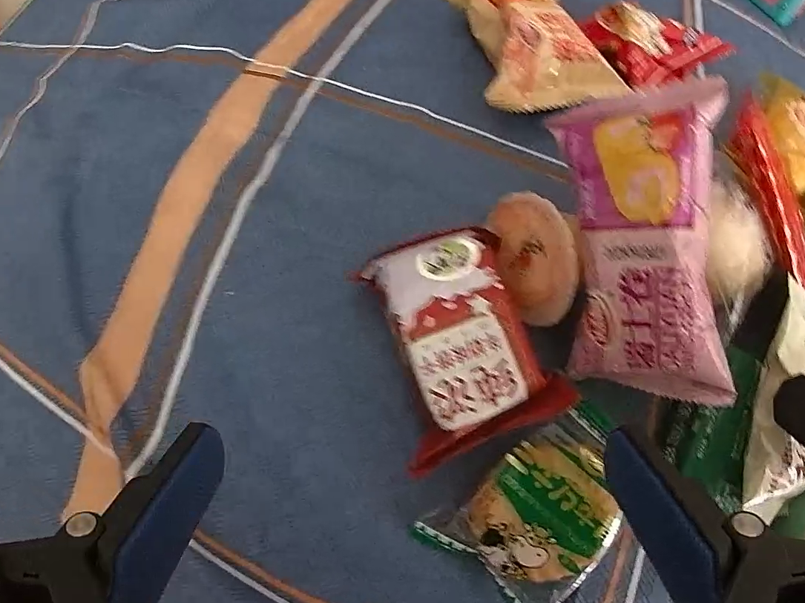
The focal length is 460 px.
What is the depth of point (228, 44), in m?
0.22
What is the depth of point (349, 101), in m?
0.20
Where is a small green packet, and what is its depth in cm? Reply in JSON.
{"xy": [543, 520], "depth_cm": 13.1}
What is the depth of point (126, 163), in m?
0.20
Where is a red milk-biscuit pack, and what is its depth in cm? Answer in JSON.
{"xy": [456, 325], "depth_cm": 14.9}
